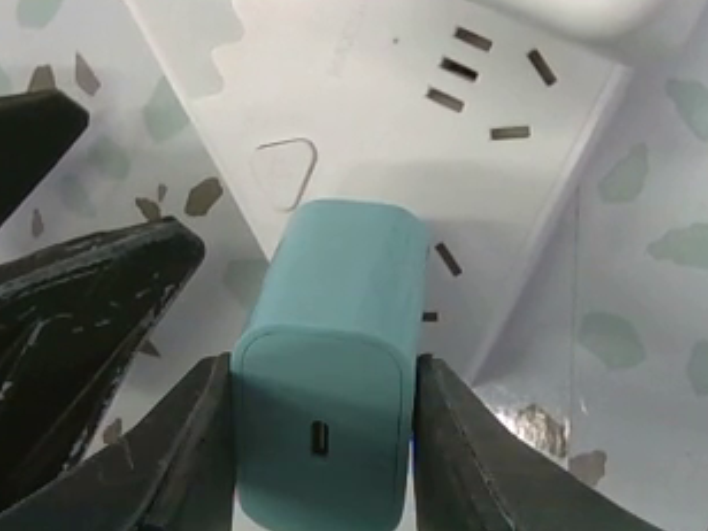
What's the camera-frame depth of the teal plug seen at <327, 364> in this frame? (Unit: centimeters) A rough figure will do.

The teal plug seen at <327, 364> sits about 13 cm away.

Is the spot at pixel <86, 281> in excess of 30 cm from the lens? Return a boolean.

False

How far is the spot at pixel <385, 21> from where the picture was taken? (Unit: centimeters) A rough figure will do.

Maybe 18 cm.

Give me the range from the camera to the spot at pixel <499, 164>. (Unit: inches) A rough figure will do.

Depth: 7 in.

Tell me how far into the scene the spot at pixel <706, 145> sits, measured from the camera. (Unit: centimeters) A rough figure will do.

Close to 19 cm.

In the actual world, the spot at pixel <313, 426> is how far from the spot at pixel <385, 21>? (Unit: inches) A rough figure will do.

Best guess: 3 in.

